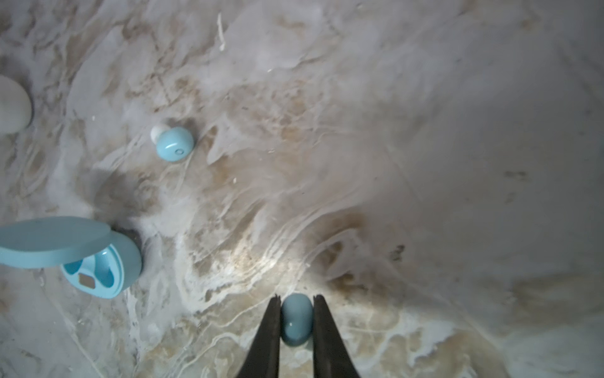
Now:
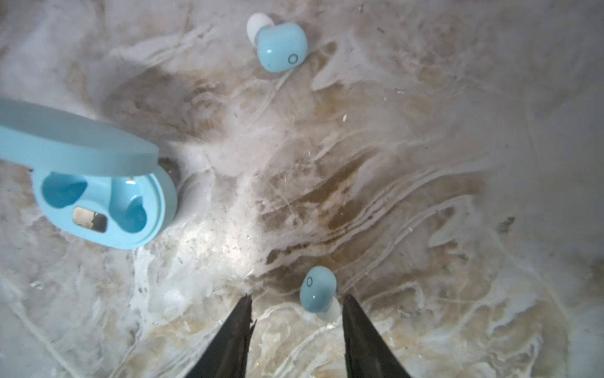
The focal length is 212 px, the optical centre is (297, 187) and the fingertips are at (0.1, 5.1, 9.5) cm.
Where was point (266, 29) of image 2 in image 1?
[161, 135]
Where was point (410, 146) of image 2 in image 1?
[289, 194]
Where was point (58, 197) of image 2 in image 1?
[71, 267]
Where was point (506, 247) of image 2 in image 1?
[403, 275]
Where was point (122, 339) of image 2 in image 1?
[129, 360]
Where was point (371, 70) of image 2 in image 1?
[245, 140]
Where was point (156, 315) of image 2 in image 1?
[146, 342]
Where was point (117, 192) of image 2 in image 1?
[99, 260]
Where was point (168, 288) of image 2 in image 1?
[149, 322]
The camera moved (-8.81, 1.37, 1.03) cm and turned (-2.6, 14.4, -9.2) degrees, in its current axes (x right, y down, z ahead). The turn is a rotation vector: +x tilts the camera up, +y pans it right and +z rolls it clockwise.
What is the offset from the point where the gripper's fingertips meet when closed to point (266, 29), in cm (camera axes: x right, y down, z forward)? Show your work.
Match in image 1: (161, 135)
Lens distortion: small
Corrected for the turn = (161, 135) rotated by (2.6, -14.4, 9.2) degrees = (81, 80)
Disparity in x = 81 − 266 = -185 px
Pixels from centre = 81 − 297 = -216 px
Depth = (focal length × move right − pixels from centre × move ahead) / disparity = (212 × (-8.81) − (-216) × 1.03) / (-185) = (-1867.72 − (-222.48)) / (-185) = -1645.24 / (-185) = 8.9 cm
Right of the camera ≈ -1.3 cm
Down from the camera ≈ -6.2 cm
Offset = (right, down, depth) − fingertips = (-1.3, -6.2, 8.9) − (0.1, 5.1, 9.5) = (-1.4, -11.3, -0.6) cm
Between the fingers? no
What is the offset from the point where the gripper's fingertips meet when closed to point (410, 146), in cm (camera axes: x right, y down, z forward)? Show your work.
Match in image 1: (289, 194)
Lens distortion: small
Corrected for the turn = (289, 194) rotated by (2.6, -14.4, 9.2) degrees = (234, 179)
Disparity in x = 234 − 410 = -176 px
Pixels from centre = 234 − 297 = -63 px
Depth = (focal length × move right − pixels from centre × move ahead) / disparity = (212 × (-8.81) − (-63) × 1.03) / (-176) = (-1867.72 − (-64.89)) / (-176) = -1802.83 / (-176) = 10.2 cm
Right of the camera ≈ 5.4 cm
Down from the camera ≈ -1.8 cm
Offset = (right, down, depth) − fingertips = (5.4, -1.8, 10.2) − (0.1, 5.1, 9.5) = (5.3, -6.9, 0.7) cm
Between the fingers? no
